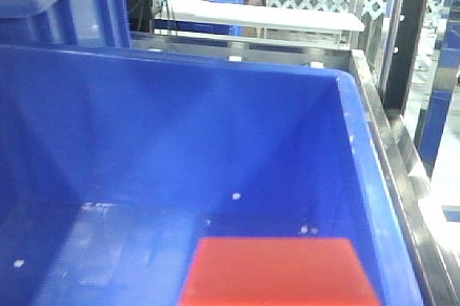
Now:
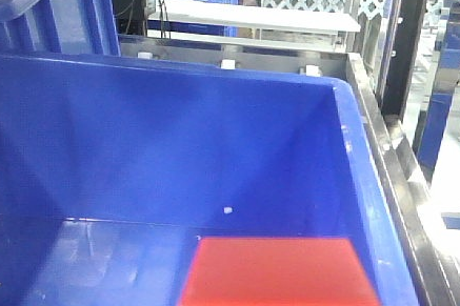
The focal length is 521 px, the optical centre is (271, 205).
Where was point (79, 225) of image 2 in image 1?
[95, 210]
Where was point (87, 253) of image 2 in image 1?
[104, 236]
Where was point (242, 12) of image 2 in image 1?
[247, 11]
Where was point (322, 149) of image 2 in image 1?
[326, 138]
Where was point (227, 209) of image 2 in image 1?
[236, 195]
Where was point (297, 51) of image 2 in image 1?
[301, 47]
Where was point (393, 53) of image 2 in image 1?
[394, 49]
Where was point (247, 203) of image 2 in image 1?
[255, 190]
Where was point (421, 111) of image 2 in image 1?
[422, 110]
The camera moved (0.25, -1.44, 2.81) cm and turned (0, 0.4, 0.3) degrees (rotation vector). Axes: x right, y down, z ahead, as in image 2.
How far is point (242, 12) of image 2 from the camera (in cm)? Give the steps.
In image 1: (247, 11)
Lens distortion: small
Corrected for the turn = (247, 11) rotated by (0, -0.4, -0.3) degrees = (242, 11)
Parallax in y = 11 - 12 = -1 px, too small to triangulate
Estimated depth: about 230.4 cm
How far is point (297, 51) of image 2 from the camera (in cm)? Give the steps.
In image 1: (301, 47)
Lens distortion: small
Corrected for the turn = (301, 47) rotated by (0, -0.4, -0.3) degrees = (297, 47)
Parallax in y = 47 - 51 = -4 px, too small to triangulate
Estimated depth: about 95.1 cm
